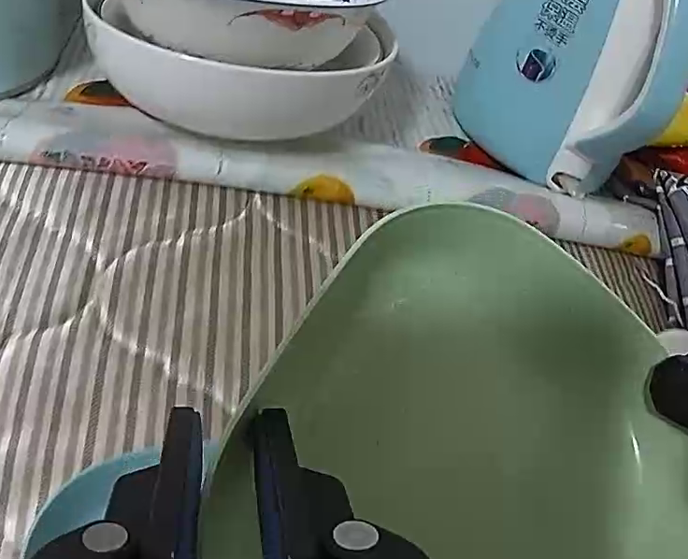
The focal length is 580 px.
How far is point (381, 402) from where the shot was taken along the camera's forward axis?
0.147m

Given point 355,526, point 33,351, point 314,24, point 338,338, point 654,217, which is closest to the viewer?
point 355,526

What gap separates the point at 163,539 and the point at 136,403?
162mm

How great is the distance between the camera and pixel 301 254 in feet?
1.003

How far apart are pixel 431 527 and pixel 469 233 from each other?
80 millimetres

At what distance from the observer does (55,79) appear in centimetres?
33.7

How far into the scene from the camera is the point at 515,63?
366 millimetres

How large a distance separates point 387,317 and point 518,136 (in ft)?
0.928

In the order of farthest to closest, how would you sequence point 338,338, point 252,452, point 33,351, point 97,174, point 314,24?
point 97,174, point 314,24, point 33,351, point 338,338, point 252,452

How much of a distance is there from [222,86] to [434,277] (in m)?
0.161

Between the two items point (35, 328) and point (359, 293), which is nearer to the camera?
point (359, 293)

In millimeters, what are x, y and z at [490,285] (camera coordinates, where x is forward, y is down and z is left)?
(163, 2, -43)

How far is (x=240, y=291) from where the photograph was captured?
0.915ft

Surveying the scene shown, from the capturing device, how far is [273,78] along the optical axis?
0.263 metres

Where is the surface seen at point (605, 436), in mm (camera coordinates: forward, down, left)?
(165, 48, -85)

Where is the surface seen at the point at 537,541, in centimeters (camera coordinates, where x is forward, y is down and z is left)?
(14.9, 7.4, -6.0)

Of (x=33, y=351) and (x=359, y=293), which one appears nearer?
(x=359, y=293)

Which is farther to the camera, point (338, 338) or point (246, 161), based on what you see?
point (246, 161)

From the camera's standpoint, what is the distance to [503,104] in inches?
15.20

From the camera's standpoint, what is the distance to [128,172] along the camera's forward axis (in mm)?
291

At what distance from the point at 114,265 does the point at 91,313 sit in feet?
0.100

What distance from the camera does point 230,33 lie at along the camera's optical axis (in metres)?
0.263
